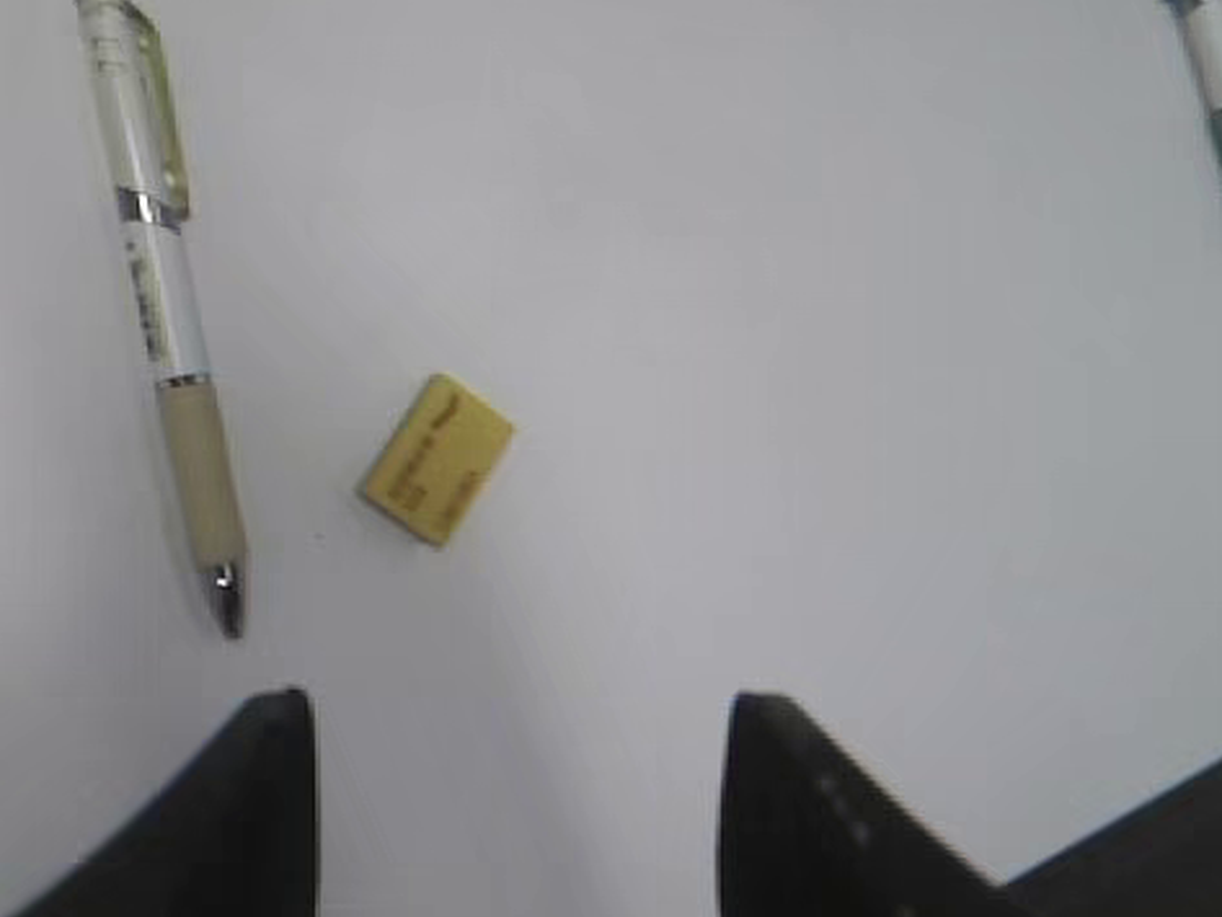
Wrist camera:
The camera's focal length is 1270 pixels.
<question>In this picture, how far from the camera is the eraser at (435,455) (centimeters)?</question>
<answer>27.2</answer>
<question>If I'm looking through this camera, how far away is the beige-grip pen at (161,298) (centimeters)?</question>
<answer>25.7</answer>
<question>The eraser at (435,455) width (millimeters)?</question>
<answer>23</answer>
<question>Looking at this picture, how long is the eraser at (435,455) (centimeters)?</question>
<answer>3.2</answer>
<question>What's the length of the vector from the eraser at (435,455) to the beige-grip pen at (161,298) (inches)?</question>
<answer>2.6</answer>
